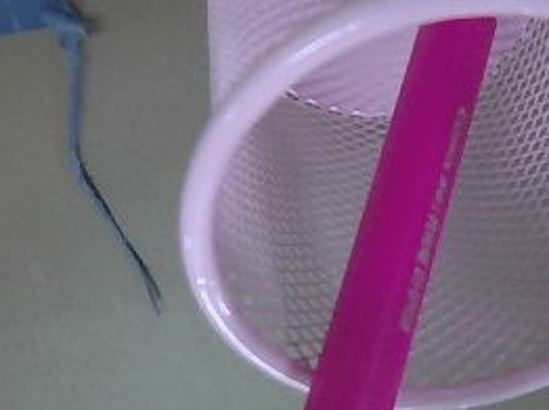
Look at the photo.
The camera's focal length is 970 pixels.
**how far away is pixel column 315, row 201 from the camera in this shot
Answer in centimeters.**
That's 21.7 centimeters.

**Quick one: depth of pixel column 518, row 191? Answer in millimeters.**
It's roughly 209 millimeters from the lens.

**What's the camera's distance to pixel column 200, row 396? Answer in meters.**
Close to 0.328 meters.

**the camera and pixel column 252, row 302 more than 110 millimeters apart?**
yes

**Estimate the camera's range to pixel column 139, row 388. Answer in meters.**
About 0.323 meters from the camera.

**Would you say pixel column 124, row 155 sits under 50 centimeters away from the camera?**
yes

